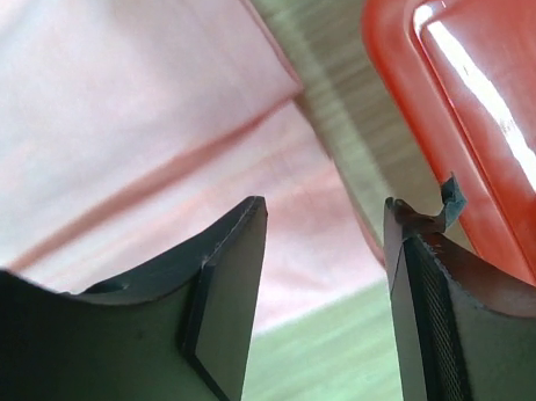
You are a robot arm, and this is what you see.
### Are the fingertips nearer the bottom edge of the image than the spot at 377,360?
No

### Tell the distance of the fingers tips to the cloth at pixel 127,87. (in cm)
About 11.4 cm

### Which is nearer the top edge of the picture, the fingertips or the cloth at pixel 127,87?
The cloth at pixel 127,87

